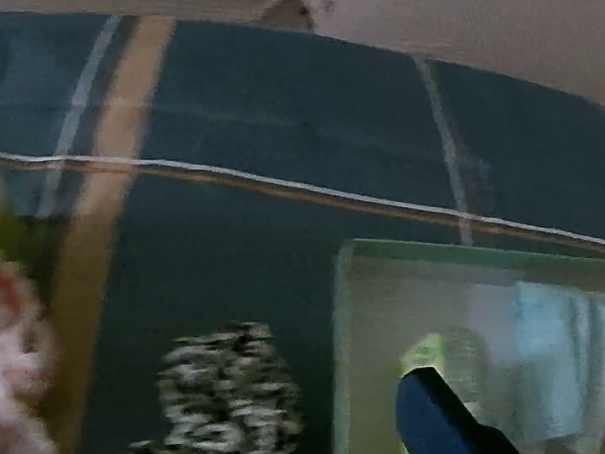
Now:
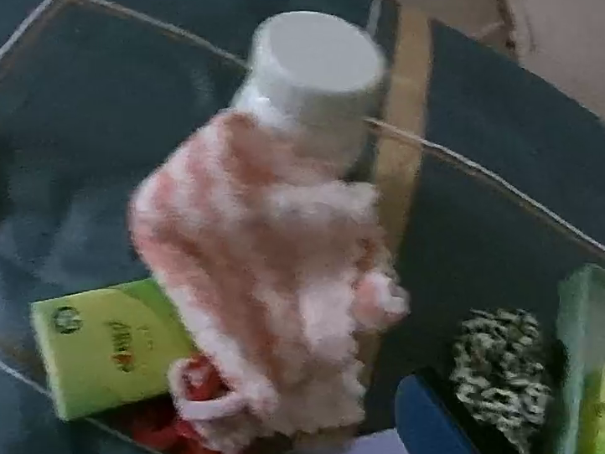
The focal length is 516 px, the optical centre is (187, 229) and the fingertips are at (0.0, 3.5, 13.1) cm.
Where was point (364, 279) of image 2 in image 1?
[1, 341]
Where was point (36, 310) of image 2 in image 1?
out of view
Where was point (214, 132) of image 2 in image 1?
out of view
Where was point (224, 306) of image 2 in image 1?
out of view
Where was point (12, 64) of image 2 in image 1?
out of view
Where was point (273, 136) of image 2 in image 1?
out of view
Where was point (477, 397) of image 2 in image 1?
[193, 437]
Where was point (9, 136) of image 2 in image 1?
out of view
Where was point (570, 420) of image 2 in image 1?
[340, 440]
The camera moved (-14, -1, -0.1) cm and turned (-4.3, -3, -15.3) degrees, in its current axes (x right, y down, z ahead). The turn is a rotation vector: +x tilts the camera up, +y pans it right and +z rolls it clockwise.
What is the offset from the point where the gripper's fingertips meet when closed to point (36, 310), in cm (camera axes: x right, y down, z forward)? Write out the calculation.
In image 1: out of view, so can't triangulate
Estimated depth: about 19.0 cm
Right of the camera: about -5.8 cm
Down from the camera: about 3.1 cm
From the fingertips = (right, down, depth) - fingertips = (-5.8, 3.1, 19.0) - (0.0, 3.5, 13.1) = (-5.8, -0.4, 5.9) cm
Between the fingers? no
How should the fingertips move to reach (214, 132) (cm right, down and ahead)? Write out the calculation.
In image 1: out of view, so can't triangulate
Estimated depth: about 18.8 cm
Right of the camera = (x - centre x) * depth / focal length = (214 - 187) * 18.8 / 516 = 1.0 cm
Down from the camera = (y - centre y) * depth / focal length = (132 - 229) * 18.8 / 516 = -3.5 cm
From the fingertips = (right, down, depth) - fingertips = (1.0, -3.5, 18.8) - (0.0, 3.5, 13.1) = (1.0, -7.0, 5.7) cm
Between the fingers? no
